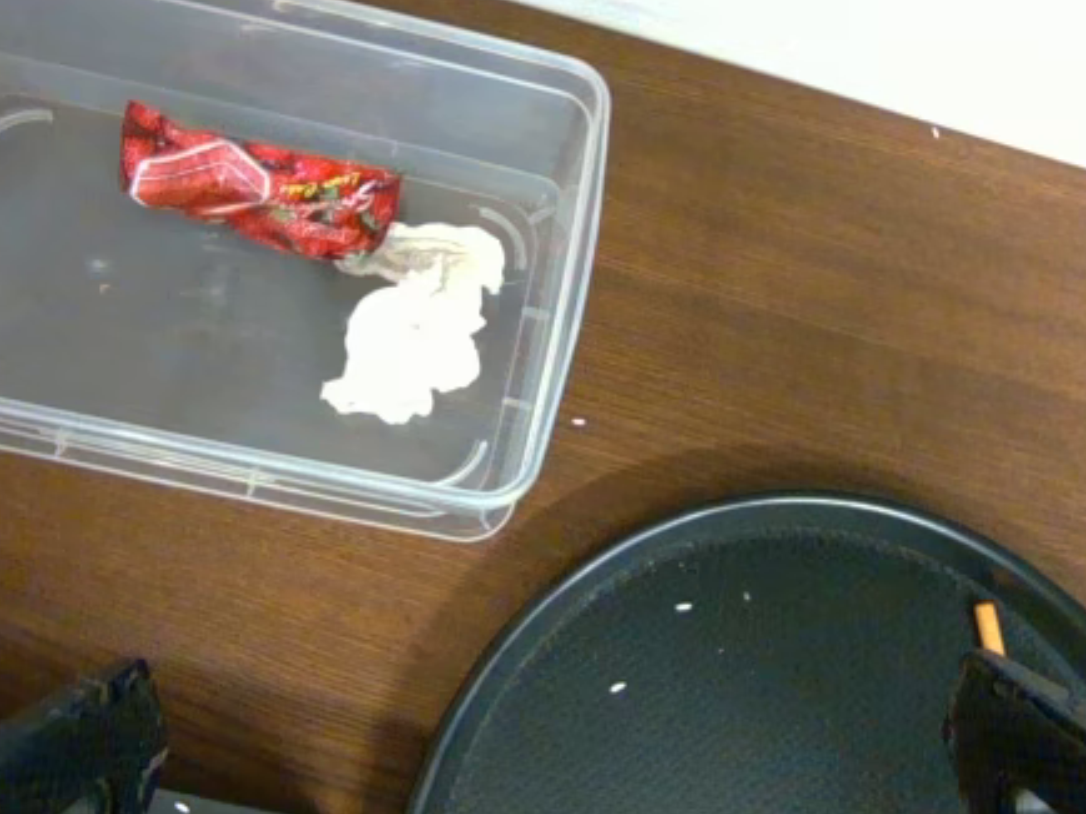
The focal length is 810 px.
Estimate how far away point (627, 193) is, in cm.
43.7
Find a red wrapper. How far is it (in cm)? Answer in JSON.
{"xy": [313, 205], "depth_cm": 38.0}
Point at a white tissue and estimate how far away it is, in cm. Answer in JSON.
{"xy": [418, 320], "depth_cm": 36.2}
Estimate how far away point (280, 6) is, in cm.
33.9
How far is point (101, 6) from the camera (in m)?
0.352
